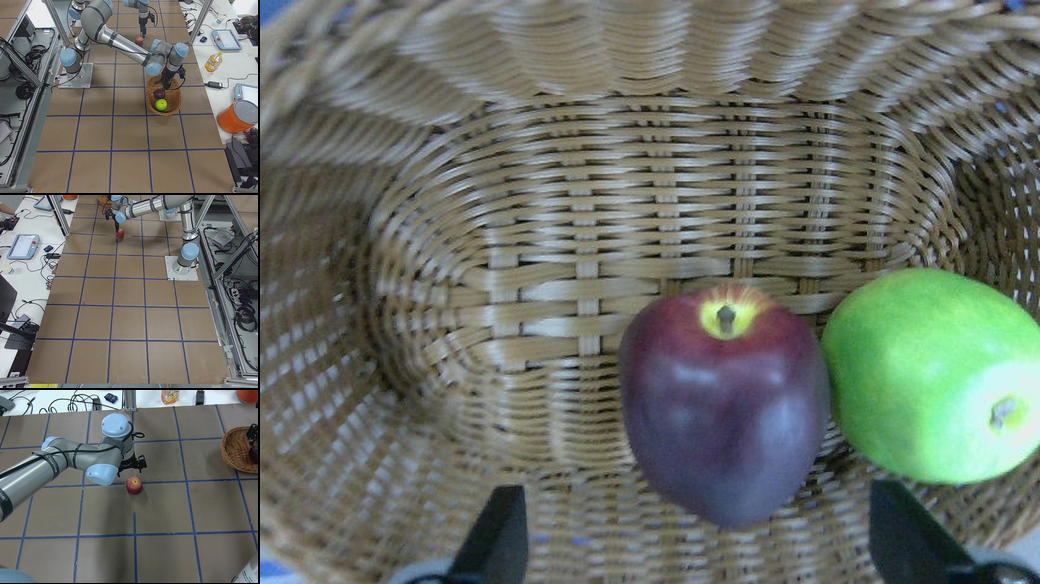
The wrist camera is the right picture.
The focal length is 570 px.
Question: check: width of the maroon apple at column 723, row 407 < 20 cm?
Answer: yep

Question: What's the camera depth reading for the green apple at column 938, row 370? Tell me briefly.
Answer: Approximately 19.5 cm.

